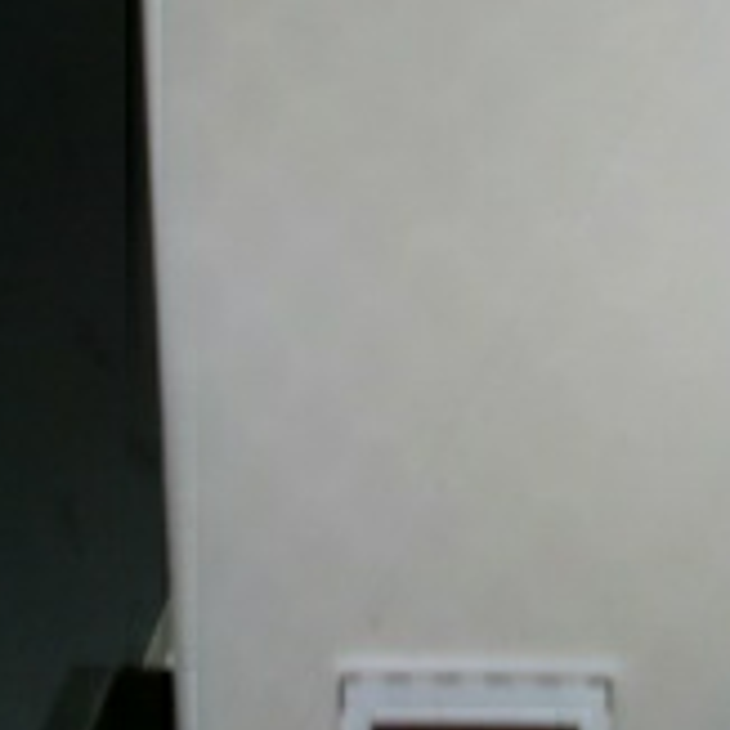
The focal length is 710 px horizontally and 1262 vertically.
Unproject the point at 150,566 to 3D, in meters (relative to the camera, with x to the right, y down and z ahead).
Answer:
(-0.077, 0.041, 0.262)

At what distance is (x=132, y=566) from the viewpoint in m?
0.263

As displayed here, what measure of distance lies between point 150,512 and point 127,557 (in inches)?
0.53

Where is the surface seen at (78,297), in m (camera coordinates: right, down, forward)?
(-0.096, -0.013, 0.248)

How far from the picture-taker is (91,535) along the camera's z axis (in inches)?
10.34

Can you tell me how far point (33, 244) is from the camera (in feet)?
0.807

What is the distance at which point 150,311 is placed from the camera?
0.808 ft

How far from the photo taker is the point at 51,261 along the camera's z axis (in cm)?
24.6

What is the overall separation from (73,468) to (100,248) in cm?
4.7

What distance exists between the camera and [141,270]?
0.244 meters

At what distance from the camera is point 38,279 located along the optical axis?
24.8cm

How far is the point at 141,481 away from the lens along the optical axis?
25.7cm

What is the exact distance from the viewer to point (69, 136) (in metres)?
0.238

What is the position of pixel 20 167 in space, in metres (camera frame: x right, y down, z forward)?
(-0.113, -0.037, 0.242)
